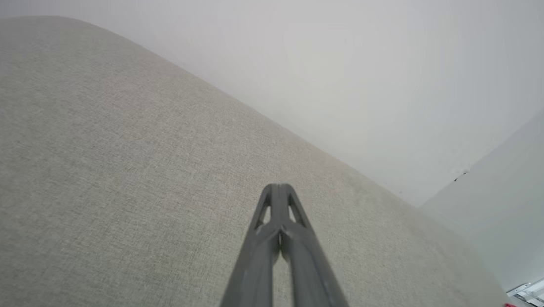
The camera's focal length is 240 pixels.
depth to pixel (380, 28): 53.5 centimetres.
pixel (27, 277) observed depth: 13.8 centimetres.
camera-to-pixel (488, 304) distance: 39.7 centimetres.
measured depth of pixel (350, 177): 45.9 centimetres.
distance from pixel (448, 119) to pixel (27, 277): 81.9 centimetres.
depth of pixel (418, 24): 52.6 centimetres.
